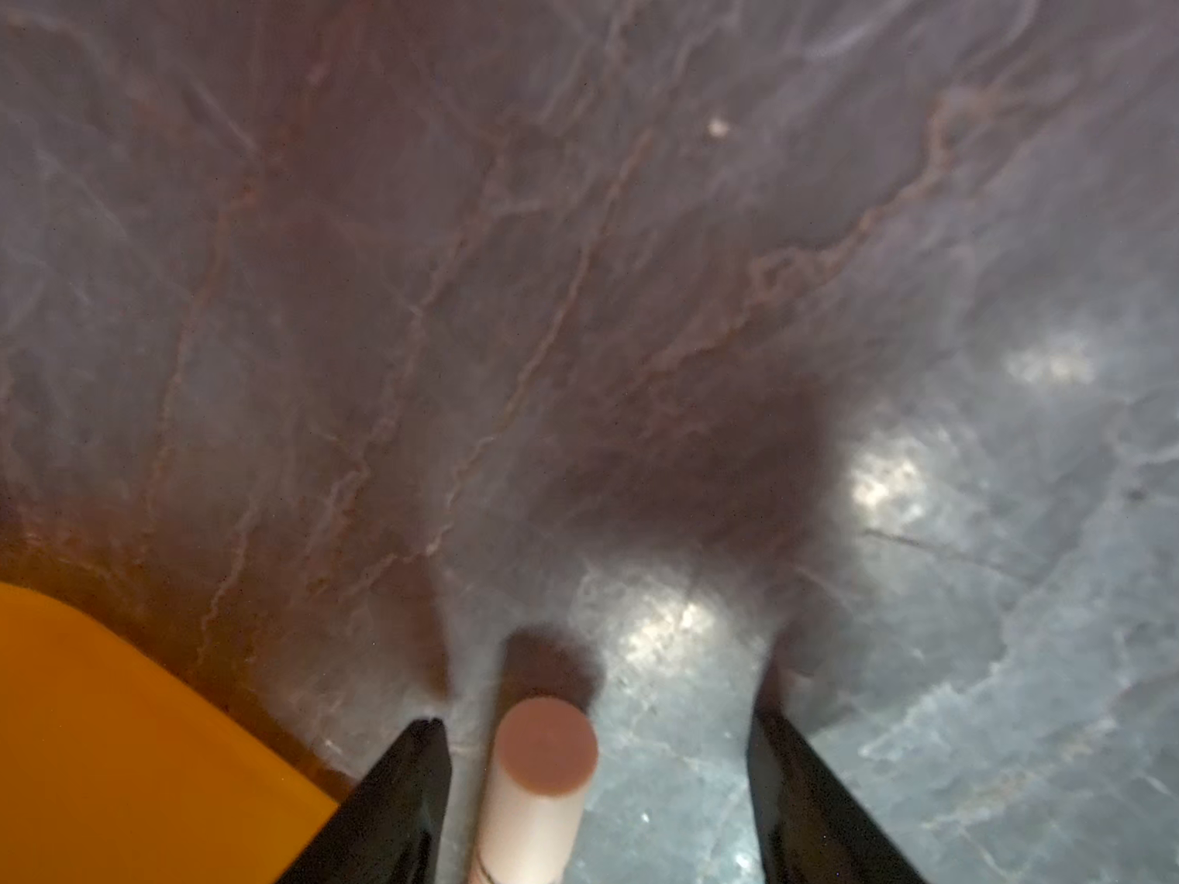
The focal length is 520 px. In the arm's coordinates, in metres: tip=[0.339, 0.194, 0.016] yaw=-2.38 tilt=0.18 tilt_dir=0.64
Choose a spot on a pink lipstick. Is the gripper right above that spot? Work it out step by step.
Pink lipstick: at (539, 790)
Where the gripper would land: (595, 752)
Error right in the picture ~ -0.007 m
Error up in the picture ~ 0.004 m
Picture right, in the arm's axes = (cos(yaw), sin(yaw)) = (cos(-2.38), sin(-2.38)) = (-0.724, -0.690)
Picture up, in the arm's axes = (-sin(yaw), cos(yaw)) = (0.690, -0.724)
Move = error right * picture right + error up * picture up = -0.007 * (-0.724, -0.690) + 0.004 * (0.690, -0.724) = (0.008, 0.002) m
Target = tip + move = (0.339, 0.194) + (0.008, 0.002) = (0.347, 0.196) m
Length of the move = sqrt(0.008**2 + 0.002**2) = 0.008 m
Lined up (within 0.02 m)? 0.008 < 0.02, so yes
